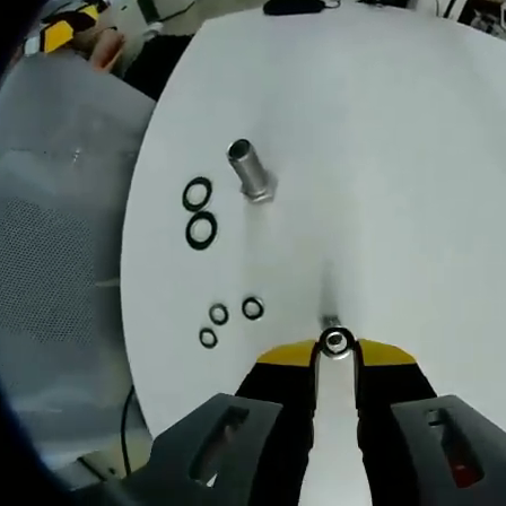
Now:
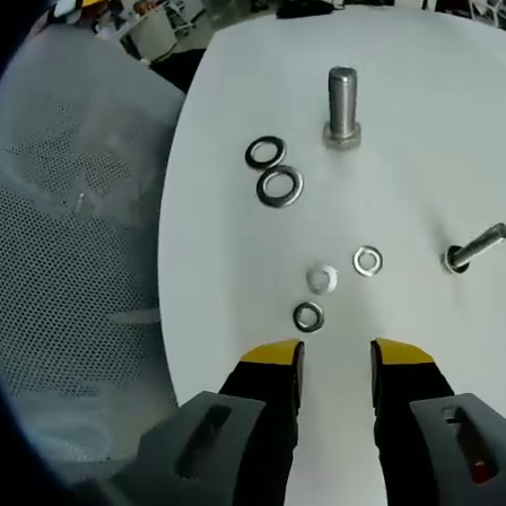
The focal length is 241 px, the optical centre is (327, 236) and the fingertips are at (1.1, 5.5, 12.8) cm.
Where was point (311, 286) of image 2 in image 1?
[212, 317]
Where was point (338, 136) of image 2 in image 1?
[250, 193]
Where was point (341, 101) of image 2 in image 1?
[244, 171]
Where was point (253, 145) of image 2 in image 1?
[190, 185]
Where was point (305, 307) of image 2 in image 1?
[207, 331]
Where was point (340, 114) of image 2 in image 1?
[247, 179]
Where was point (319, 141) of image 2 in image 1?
[240, 192]
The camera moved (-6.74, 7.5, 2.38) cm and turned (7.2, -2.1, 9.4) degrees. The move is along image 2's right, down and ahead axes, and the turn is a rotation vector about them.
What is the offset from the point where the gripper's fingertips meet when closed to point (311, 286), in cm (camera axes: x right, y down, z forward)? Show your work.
Same point in image 1: (212, 317)
Lens distortion: too large to triangulate
Depth ~ 14.7 cm
Right of the camera = (x - centre x) * depth / focal length = (311 - 327) * 14.7 / 241 = -1.0 cm
Down from the camera = (y - centre y) * depth / focal length = (286 - 236) * 14.7 / 241 = 3.0 cm
Offset = (right, down, depth) - fingertips = (-1.0, 3.0, 14.7) - (1.1, 5.5, 12.8) = (-2.1, -2.5, 1.9) cm
Between the fingers? no
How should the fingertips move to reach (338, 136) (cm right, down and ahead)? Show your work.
Same point in image 1: (250, 193)
Lens distortion: small
With the camera's turn undone = (250, 193) rotated by (-7.2, 2.1, -9.4) degrees = (257, 236)
Shift in y = 236 - 136 = 100 px
Pixels from centre = 236 - 236 = 0 px
Depth = (focal length * move down - pixels from centre * move ahead) / shift = (241 * 7.5 - 0 * 2.38) / 100 = (1807.5 - 0) / 100 = 1807.5 / 100 = 18.1 cm
Right of the camera ~ 0.8 cm
Down from the camera ~ -8.1 cm
Offset = (right, down, depth) - fingertips = (0.8, -8.1, 18.1) - (1.1, 5.5, 12.8) = (-0.3, -13.6, 5.3) cm
Between the fingers? no
